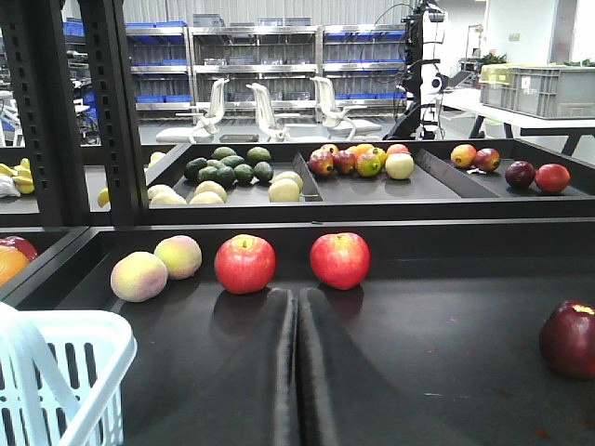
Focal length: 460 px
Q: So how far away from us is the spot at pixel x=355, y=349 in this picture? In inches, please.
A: 3.4 in
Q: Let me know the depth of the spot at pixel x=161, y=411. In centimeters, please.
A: 50.5 cm
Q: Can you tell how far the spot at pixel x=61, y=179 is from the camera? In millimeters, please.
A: 863 mm
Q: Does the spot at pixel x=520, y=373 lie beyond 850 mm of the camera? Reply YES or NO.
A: NO
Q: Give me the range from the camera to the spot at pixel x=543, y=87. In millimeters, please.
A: 2122 mm
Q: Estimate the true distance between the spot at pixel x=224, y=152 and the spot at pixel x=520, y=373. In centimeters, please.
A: 119.2 cm
